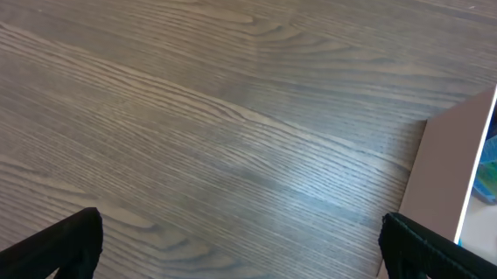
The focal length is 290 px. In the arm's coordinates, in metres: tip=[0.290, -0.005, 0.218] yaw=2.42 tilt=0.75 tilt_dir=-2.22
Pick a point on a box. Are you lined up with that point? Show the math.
Box: at (440, 205)
Going straight down, the gripper lands at: (255, 212)
Gap right in the picture: about 0.154 m
Gap up in the picture: about 0.009 m
Picture right, in the arm's axes = (cos(yaw), sin(yaw)) = (cos(2.42), sin(2.42)) = (-0.751, 0.661)
Picture up, in the arm's axes = (-sin(yaw), cos(yaw)) = (-0.661, -0.751)
Move = gap right * picture right + gap up * picture up = 0.154 * (-0.751, 0.661) + 0.009 * (-0.661, -0.751) = (-0.122, 0.095) m
Target = tip + move = (0.290, -0.005) + (-0.122, 0.095) = (0.168, 0.090) m
Distance to move = sqrt((-0.122)^2 + 0.095^2) = 0.155 m
Lined up (within 0.02 m)? 0.155 >= 0.02, so no
